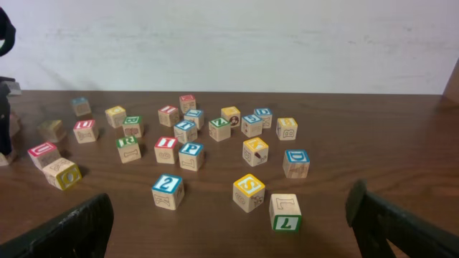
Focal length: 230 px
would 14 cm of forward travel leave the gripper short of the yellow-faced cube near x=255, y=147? Yep.
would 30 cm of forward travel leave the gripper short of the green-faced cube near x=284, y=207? Nope.
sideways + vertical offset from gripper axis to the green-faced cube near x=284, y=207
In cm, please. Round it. Right by 6 cm; down by 12 cm.
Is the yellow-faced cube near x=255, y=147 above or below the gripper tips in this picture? Above.
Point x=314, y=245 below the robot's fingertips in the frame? Yep.
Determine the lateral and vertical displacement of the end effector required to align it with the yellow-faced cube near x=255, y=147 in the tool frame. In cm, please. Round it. Right by 4 cm; down by 10 cm.
